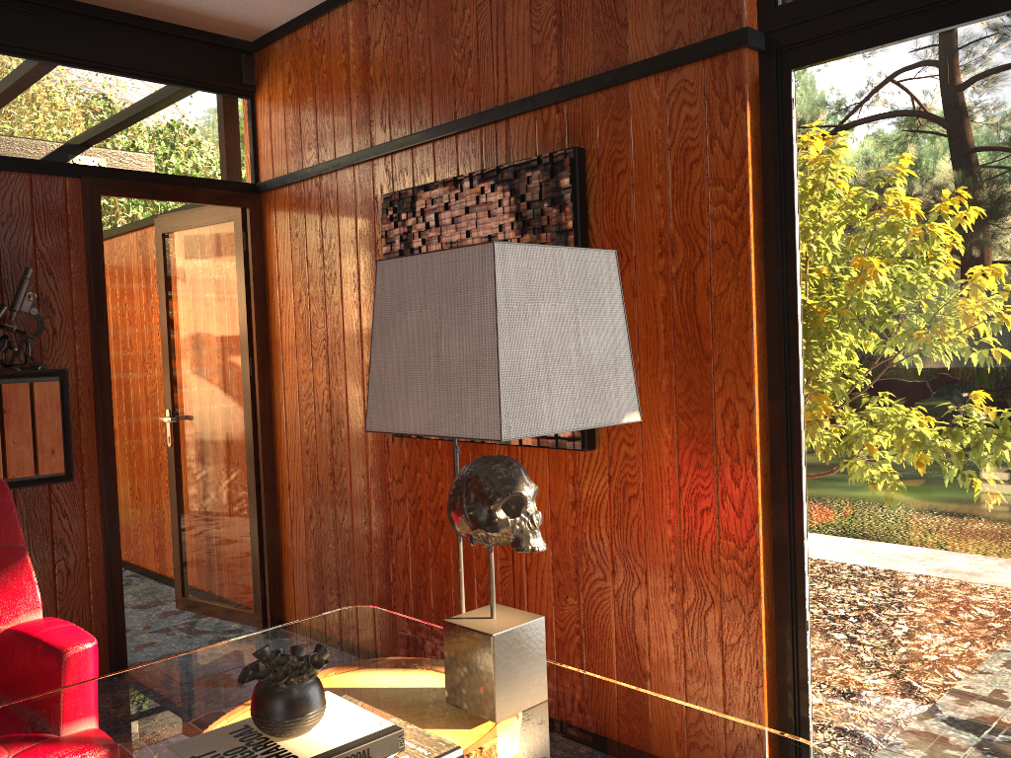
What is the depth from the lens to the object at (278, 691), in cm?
120.1
